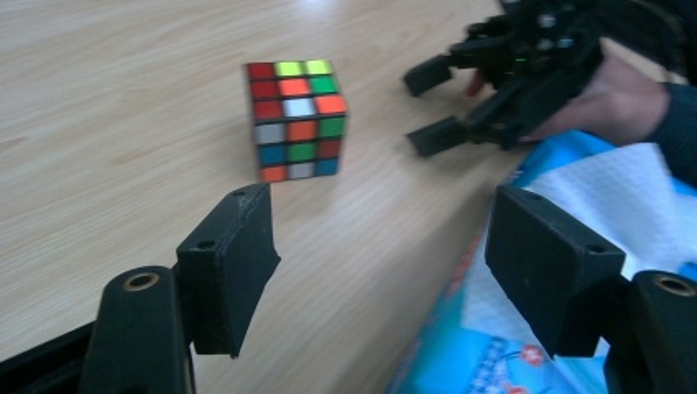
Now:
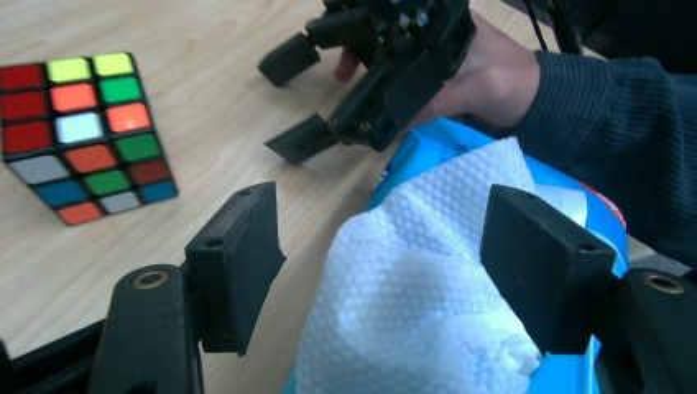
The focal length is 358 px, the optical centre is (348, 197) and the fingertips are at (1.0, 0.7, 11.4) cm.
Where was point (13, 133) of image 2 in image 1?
[261, 107]
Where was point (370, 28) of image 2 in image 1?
[506, 53]
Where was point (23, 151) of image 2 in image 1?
[266, 119]
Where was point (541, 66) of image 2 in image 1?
[667, 95]
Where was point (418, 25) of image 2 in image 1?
[559, 48]
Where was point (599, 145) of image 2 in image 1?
out of view
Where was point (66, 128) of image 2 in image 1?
[290, 107]
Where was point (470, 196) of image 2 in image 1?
[610, 185]
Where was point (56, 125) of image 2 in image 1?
[284, 105]
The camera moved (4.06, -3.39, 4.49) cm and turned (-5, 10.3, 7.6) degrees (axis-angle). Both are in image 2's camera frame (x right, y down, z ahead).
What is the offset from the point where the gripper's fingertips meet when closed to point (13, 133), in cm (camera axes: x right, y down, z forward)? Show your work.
In image 1: (261, 107)
Lens distortion: small
Corrected for the turn = (261, 107) rotated by (5, -10.3, -7.6) degrees = (171, 84)
Disparity in x = 171 - 13 = 158 px
Pixels from centre = 171 - 348 = -177 px
Depth = (focal length * move right - pixels from centre * move ahead) / disparity = (358 * 4.06 - (-177) * 4.49) / 158 = (1453.48 - (-794.73)) / 158 = 2248.21 / 158 = 14.2 cm
Right of the camera = (x - centre x) * depth / focal length = (13 - 348) * 14.2 / 358 = -13.3 cm
Down from the camera = (y - centre y) * depth / focal length = (133 - 197) * 14.2 / 358 = -2.5 cm
Offset = (right, down, depth) - fingertips = (-13.3, -2.5, 14.2) - (1.0, 0.7, 11.4) = (-14.3, -3.2, 2.8) cm
Between the fingers? no
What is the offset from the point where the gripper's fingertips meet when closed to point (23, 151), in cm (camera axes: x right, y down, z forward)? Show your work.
In image 1: (266, 119)
Lens distortion: small
Corrected for the turn = (266, 119) rotated by (5, -10.3, -7.6) degrees = (179, 97)
Disparity in x = 179 - 23 = 156 px
Pixels from centre = 179 - 348 = -169 px
Depth = (focal length * move right - pixels from centre * move ahead) / disparity = (358 * 4.06 - (-169) * 4.49) / 156 = (1453.48 - (-758.81)) / 156 = 2212.29 / 156 = 14.2 cm
Right of the camera = (x - centre x) * depth / focal length = (23 - 348) * 14.2 / 358 = -12.9 cm
Down from the camera = (y - centre y) * depth / focal length = (151 - 197) * 14.2 / 358 = -1.8 cm
Offset = (right, down, depth) - fingertips = (-12.9, -1.8, 14.2) - (1.0, 0.7, 11.4) = (-13.9, -2.5, 2.8) cm
Between the fingers? no
